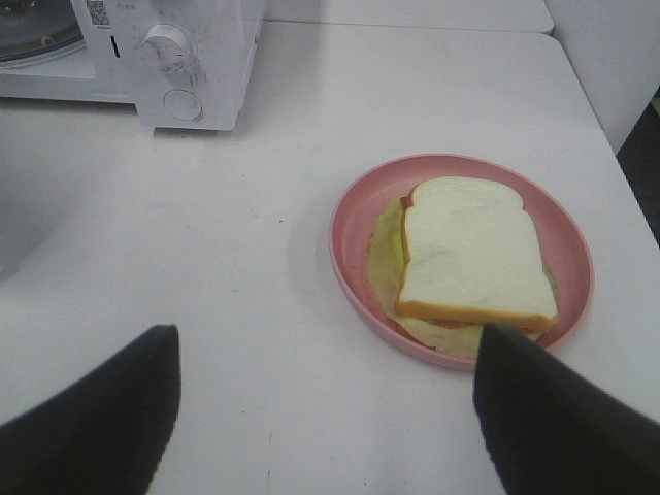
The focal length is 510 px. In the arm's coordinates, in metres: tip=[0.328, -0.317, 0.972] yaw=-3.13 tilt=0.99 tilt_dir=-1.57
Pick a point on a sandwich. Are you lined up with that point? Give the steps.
Sandwich: at (468, 263)
Where the gripper would land, going straight down: below the image
Gap right in the image ~ 0.112 m
Gap up in the image ~ 0.152 m
Image right, in the arm's axes = (cos(yaw), sin(yaw)) = (cos(-3.13), sin(-3.13)) = (-1.000, -0.012)
Image up, in the arm's axes = (-sin(yaw), cos(yaw)) = (0.012, -1.000)
Move = gap right * image right + gap up * image up = 0.112 * (-1.000, -0.012) + 0.152 * (0.012, -1.000) = (-0.110, -0.153) m
Goal = tip + move = (0.328, -0.317) + (-0.110, -0.153) = (0.218, -0.470) m
Length of the move = sqrt((-0.110)**2 + (-0.153)**2) = 0.188 m
Lined up (within 0.02 m)? 0.188 >= 0.02, so no
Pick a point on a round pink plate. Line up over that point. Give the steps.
Round pink plate: at (351, 231)
Where the gripper would land, going straight down: below the image
Gap right in the image ~ 0.031 m
Gap up in the image ~ 0.211 m
Image right, in the arm's axes = (cos(yaw), sin(yaw)) = (cos(-3.13), sin(-3.13)) = (-1.000, -0.012)
Image up, in the arm's axes = (-sin(yaw), cos(yaw)) = (0.012, -1.000)
Move = gap right * image right + gap up * image up = 0.031 * (-1.000, -0.012) + 0.211 * (0.012, -1.000) = (-0.028, -0.211) m
Goal = tip + move = (0.328, -0.317) + (-0.028, -0.211) = (0.300, -0.528) m
Length of the move = sqrt((-0.028)**2 + (-0.211)**2) = 0.213 m
Lined up to begin with (within 0.02 m)? 0.213 >= 0.02, so no
